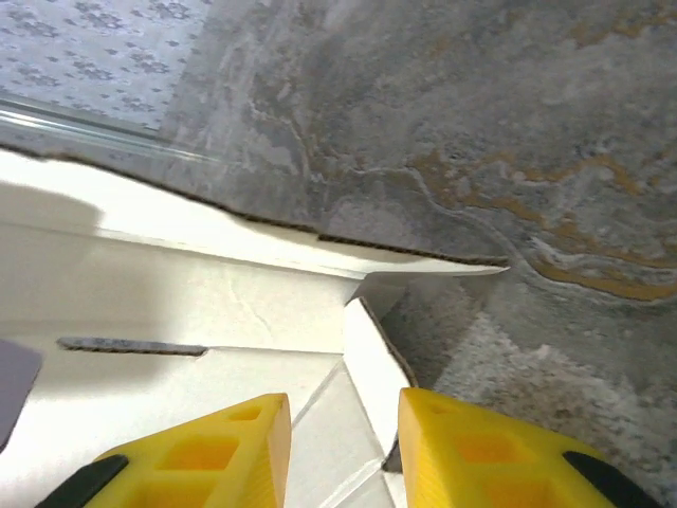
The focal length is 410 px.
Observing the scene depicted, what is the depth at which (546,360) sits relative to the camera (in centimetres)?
9.1

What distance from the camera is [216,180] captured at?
1.102ft

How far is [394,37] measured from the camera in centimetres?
15.1

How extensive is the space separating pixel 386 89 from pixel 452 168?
0.163 feet

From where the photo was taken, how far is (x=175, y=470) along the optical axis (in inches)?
2.42

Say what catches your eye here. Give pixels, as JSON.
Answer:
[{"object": "dark slit", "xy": [132, 345]}]

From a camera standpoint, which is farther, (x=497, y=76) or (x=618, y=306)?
(x=497, y=76)

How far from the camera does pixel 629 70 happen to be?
0.270 ft

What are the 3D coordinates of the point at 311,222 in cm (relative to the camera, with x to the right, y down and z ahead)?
(-1.3, -1.5, 19.0)

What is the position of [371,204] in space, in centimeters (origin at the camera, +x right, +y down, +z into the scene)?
(1.2, -1.8, 15.2)

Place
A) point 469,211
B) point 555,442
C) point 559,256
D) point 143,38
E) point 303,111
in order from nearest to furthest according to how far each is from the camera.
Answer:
point 555,442
point 559,256
point 469,211
point 303,111
point 143,38

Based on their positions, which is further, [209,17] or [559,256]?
[209,17]

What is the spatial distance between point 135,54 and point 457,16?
1.826ft

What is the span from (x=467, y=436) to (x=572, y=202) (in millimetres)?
55

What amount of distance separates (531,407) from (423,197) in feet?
0.217

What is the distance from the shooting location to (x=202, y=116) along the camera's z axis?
40.1 cm

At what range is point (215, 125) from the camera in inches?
14.08

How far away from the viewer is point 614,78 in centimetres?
8.5
